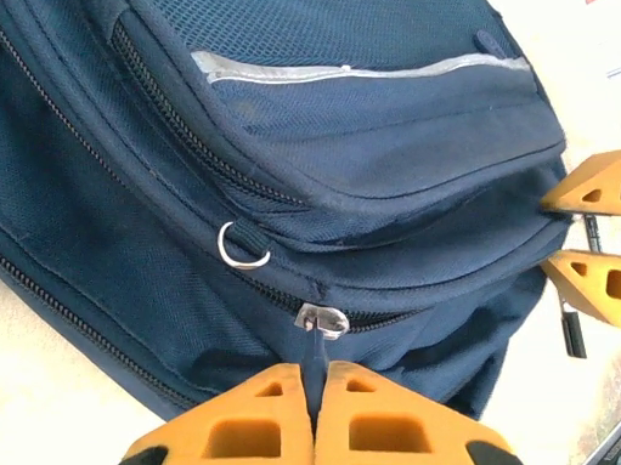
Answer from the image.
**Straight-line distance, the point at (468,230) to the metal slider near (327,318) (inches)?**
Roughly 2.5 inches.

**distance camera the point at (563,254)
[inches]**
That's 7.1 inches.

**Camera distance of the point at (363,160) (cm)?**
Roughly 12.9 centimeters.

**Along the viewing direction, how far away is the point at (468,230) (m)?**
Looks like 0.149 meters.

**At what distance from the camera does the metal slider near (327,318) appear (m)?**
About 0.109 meters.

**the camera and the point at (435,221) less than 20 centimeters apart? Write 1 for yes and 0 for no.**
1

